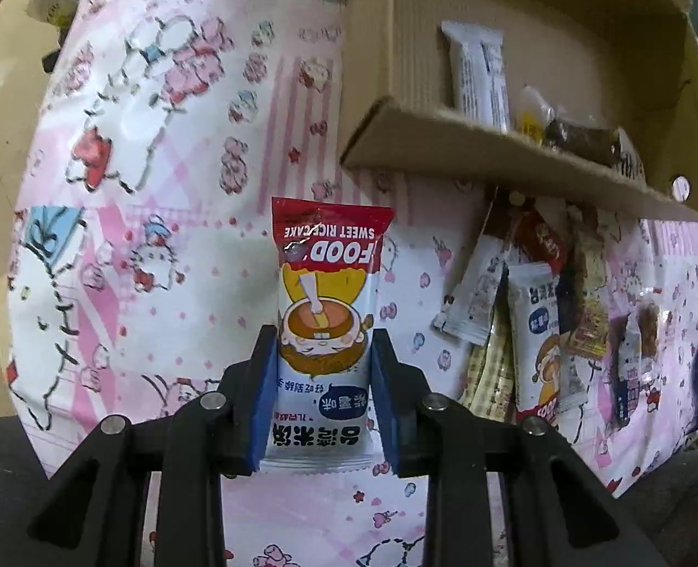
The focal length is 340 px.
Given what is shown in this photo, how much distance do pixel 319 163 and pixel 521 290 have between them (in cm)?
12.4

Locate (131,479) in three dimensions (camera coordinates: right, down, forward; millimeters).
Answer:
(-47, 46, 55)

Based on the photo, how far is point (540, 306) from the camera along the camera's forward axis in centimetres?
15.8

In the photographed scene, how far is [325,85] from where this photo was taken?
170mm

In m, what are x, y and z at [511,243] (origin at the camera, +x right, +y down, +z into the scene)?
(0.087, -0.019, 0.165)

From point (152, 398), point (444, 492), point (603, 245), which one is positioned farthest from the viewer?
point (603, 245)

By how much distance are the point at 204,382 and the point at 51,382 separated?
3.78 inches

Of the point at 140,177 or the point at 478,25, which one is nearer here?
the point at 140,177

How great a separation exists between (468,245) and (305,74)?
136 millimetres

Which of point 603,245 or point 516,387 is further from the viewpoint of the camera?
point 603,245

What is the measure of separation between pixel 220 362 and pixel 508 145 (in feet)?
0.496

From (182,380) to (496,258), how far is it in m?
0.169

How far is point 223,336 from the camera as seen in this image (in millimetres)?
153

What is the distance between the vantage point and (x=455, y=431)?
7.1 centimetres

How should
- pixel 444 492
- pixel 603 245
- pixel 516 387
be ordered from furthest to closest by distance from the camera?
pixel 603 245
pixel 516 387
pixel 444 492

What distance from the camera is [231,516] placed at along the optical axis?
139mm

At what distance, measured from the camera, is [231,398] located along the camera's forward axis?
80 mm

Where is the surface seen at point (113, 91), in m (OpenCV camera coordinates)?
(-0.149, -0.119, 0.150)

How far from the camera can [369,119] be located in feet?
0.305

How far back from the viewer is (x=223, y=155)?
15.6cm

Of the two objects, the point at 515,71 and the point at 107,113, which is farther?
the point at 515,71

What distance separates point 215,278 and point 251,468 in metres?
0.108

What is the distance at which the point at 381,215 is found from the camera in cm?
11.3
